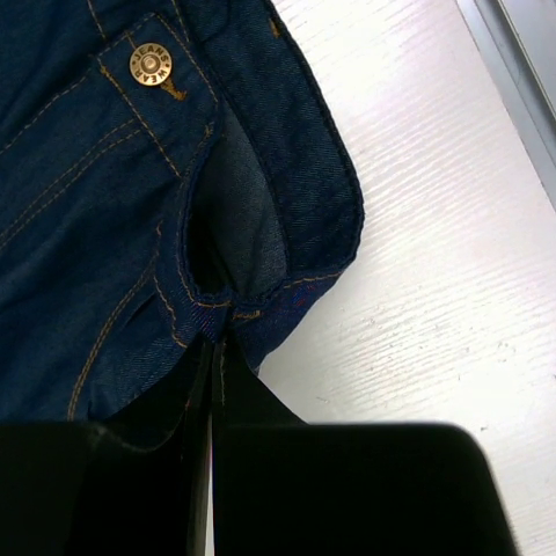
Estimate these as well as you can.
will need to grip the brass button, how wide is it 2.2cm.
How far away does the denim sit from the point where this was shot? 25.2cm.
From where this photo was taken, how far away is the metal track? 21.2cm.
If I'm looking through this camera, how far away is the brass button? 23.0cm.
